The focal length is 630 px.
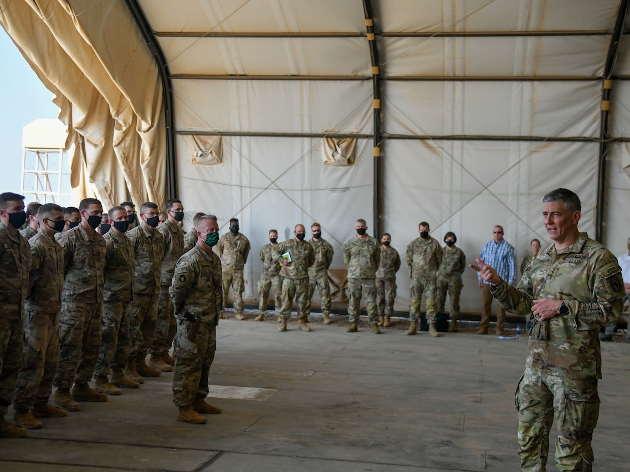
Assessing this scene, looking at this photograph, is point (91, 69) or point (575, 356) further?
point (91, 69)

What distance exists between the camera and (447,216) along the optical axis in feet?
36.2

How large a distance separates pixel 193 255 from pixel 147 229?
1860mm

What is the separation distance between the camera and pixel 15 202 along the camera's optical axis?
4.51 metres

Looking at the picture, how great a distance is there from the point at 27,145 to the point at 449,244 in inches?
465

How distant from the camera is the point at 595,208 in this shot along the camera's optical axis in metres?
10.5

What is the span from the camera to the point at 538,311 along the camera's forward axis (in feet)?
11.0

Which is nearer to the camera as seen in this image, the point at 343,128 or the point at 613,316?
the point at 613,316

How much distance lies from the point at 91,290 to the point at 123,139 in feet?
19.9

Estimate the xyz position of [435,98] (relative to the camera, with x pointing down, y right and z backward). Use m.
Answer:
(-2.36, 2.07, -10.84)

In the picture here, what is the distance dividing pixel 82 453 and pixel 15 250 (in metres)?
1.49

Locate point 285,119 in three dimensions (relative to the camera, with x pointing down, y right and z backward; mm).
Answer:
(-2107, -542, -11385)

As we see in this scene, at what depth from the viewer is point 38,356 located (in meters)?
4.68

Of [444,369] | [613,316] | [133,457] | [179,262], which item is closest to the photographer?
[613,316]

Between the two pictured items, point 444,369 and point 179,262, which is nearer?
point 179,262

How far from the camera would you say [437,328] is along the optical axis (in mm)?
10527

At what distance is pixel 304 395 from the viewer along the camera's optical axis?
596 centimetres

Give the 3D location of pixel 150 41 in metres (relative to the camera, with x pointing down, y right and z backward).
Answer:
(-3.31, -2.80, -10.66)

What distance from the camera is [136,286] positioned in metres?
6.43

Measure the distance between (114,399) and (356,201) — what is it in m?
6.56

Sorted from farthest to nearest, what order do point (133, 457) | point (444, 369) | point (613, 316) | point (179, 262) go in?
point (444, 369)
point (179, 262)
point (133, 457)
point (613, 316)

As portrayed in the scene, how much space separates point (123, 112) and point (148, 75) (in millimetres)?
787

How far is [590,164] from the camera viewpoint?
34.6 ft
